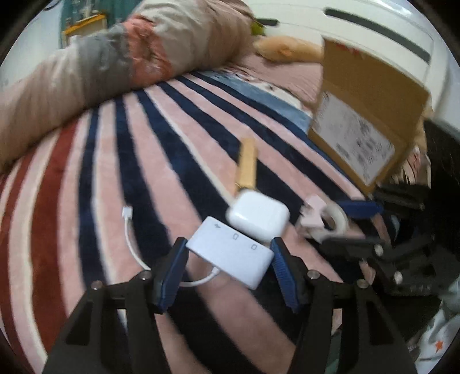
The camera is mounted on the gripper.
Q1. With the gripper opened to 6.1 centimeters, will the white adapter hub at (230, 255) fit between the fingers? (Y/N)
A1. Y

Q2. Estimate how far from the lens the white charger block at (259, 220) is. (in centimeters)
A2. roughly 14.9 centimeters

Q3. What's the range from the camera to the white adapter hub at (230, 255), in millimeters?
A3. roughly 112 millimeters

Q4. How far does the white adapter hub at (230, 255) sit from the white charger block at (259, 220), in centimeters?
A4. roughly 4.8 centimeters

